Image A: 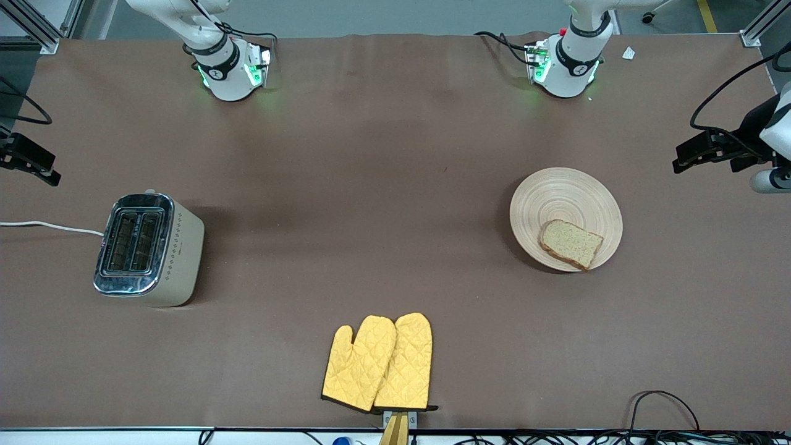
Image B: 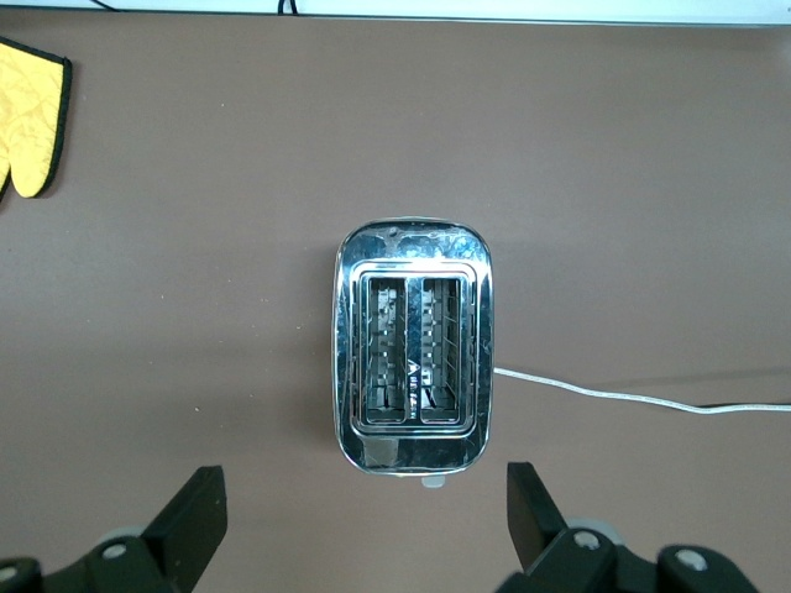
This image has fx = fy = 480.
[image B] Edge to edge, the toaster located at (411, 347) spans 154 mm.
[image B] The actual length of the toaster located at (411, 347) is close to 244 mm.
